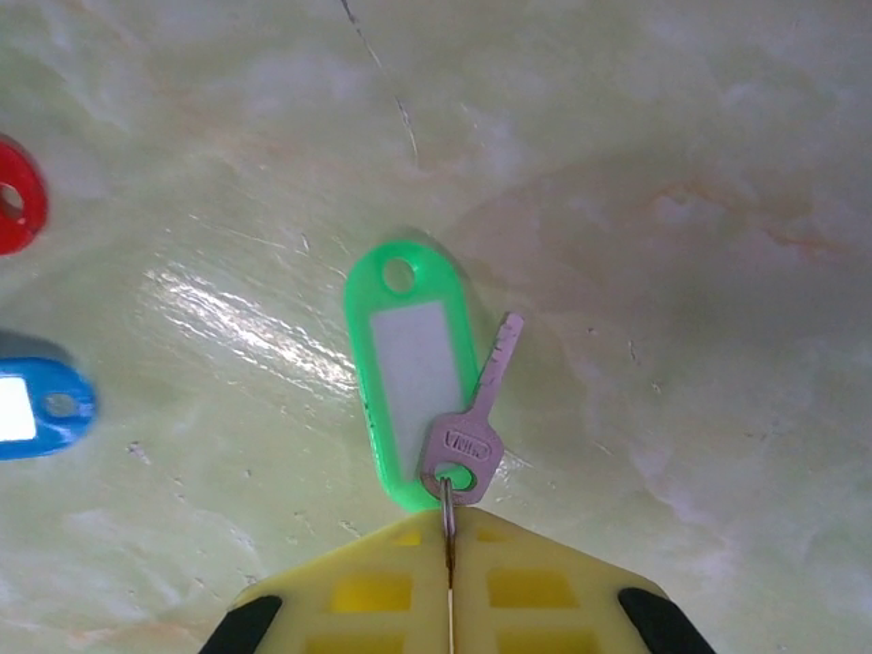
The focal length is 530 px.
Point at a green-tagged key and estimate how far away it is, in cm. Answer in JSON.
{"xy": [476, 409], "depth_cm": 10.1}
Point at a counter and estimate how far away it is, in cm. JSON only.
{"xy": [654, 164], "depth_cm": 9.0}
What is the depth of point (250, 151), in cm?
9.4
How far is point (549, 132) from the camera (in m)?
0.09
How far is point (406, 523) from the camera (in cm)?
8.4
